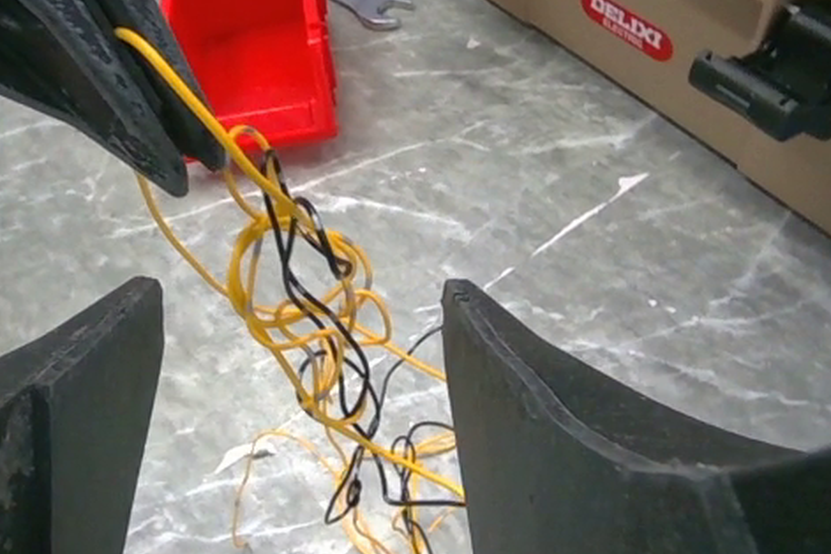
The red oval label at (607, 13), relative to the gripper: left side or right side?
right

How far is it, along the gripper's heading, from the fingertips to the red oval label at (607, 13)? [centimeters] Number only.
34.2

